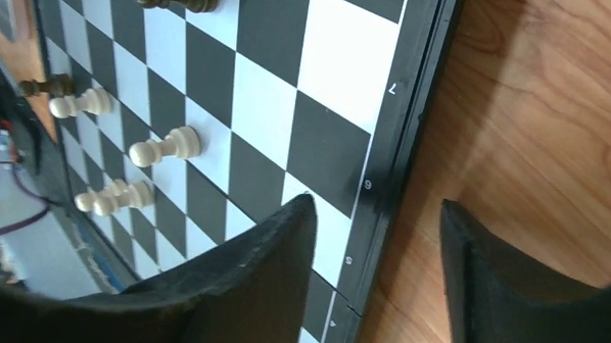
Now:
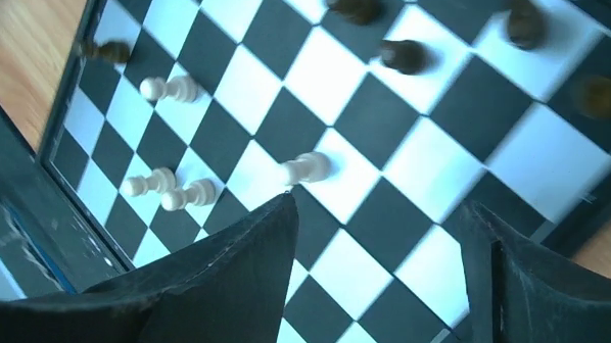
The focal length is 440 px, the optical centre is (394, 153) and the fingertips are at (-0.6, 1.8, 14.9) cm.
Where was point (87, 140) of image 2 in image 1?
[81, 169]
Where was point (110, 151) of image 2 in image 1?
[93, 174]
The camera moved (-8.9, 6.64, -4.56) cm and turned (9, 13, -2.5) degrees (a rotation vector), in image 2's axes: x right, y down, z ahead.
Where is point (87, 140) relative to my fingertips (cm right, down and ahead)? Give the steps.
In image 1: (81, 169)
Lens distortion: small
With the camera's turn undone = (81, 169) rotated by (-9, -13, 2.5) degrees = (-113, 232)
Parallax in x = -113 − 87 = -200 px
Pixels from centre = -113 − 394 = -507 px
Depth = (focal length × move right − pixels from centre × move ahead) / parallax = (440 × (-8.9) − (-507) × (-4.56)) / (-200) = (-3916 − 2311.92) / (-200) = -6227.92 / (-200) = 31.1 cm
Right of the camera ≈ -22.0 cm
Down from the camera ≈ -0.9 cm
Offset = (right, down, depth) − fingertips = (-22.0, -0.9, 31.1) − (-0.6, 1.8, 14.9) = (-21.4, -2.7, 16.2) cm
Between the fingers? no
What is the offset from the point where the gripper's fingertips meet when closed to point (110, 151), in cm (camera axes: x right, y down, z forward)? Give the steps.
In image 1: (93, 174)
Lens distortion: small
With the camera's turn undone = (93, 174) rotated by (-9, -13, 2.5) degrees = (-96, 238)
Parallax in x = -96 − 110 = -206 px
Pixels from centre = -96 − 394 = -490 px
Depth = (focal length × move right − pixels from centre × move ahead) / parallax = (440 × (-8.9) − (-490) × (-4.56)) / (-206) = (-3916 − 2234.4) / (-206) = -6150.4 / (-206) = 29.9 cm
Right of the camera ≈ -19.5 cm
Down from the camera ≈ -0.1 cm
Offset = (right, down, depth) − fingertips = (-19.5, -0.1, 29.9) − (-0.6, 1.8, 14.9) = (-18.9, -1.9, 15.0) cm
Between the fingers? no
